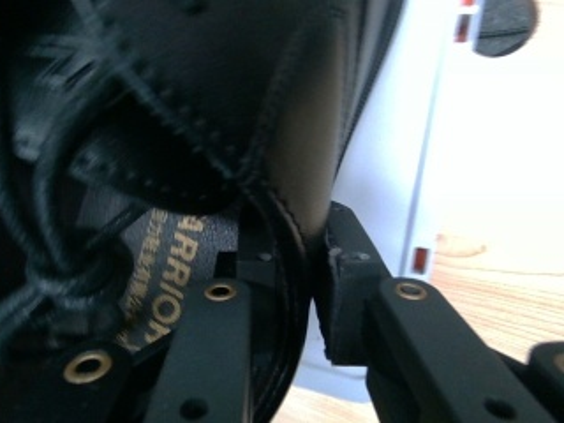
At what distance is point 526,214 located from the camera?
290 millimetres

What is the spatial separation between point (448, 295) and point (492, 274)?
0.036m

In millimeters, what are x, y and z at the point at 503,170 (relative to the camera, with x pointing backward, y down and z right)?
(-291, -31, 163)

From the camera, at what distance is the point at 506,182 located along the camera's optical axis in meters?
0.291

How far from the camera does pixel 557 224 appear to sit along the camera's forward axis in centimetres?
28.6

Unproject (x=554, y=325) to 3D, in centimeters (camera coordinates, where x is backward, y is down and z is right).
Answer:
(-29.3, 8.4, 20.1)

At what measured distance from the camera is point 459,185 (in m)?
0.300

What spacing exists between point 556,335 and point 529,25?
0.226 metres

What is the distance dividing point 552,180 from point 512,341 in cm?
12.4

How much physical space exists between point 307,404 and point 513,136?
0.914 feet

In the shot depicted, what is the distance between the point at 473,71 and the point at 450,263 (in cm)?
14.5

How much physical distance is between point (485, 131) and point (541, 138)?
37mm

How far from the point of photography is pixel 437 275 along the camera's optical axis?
0.310m

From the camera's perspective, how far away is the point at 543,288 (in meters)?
0.293

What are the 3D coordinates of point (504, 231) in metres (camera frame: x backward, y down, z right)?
(-0.295, 0.015, 0.167)

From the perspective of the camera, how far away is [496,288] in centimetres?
30.1

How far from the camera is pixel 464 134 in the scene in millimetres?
294

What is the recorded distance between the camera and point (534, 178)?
0.286 metres
